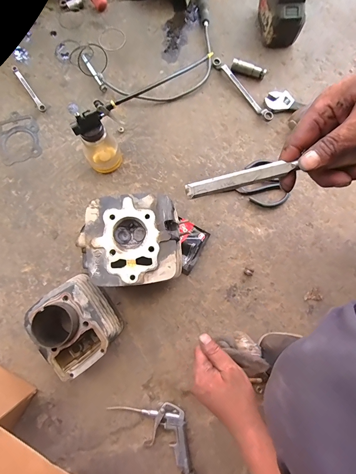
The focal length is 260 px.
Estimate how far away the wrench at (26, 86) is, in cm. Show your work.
Edge pixels: (13, 66), (45, 112)
Physical size across the line of sight ≈ 12.5 cm
Apparent size = √((45 − 13)² + (112 − 66)²) = 56 px
Depth = focal length × physical size / apparent size = 260 × 12.5 / 56 = 58.0 cm
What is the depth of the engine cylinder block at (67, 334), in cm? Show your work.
Edge pixels: (40, 352), (108, 299)
Physical size across the line of sight ≈ 15.4 cm
Apparent size = √((108 − 40)² + (352 − 299)²) = 86 px
Depth = focal length × physical size / apparent size = 260 × 15.4 / 86 = 46.6 cm
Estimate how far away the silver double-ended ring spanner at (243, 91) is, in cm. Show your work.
Edge pixels: (213, 59), (271, 120)
Physical size across the line of sight ≈ 18.7 cm
Apparent size = √((271 − 213)² + (120 − 59)²) = 84 px
Depth = focal length × physical size / apparent size = 260 × 18.7 / 84 = 57.9 cm
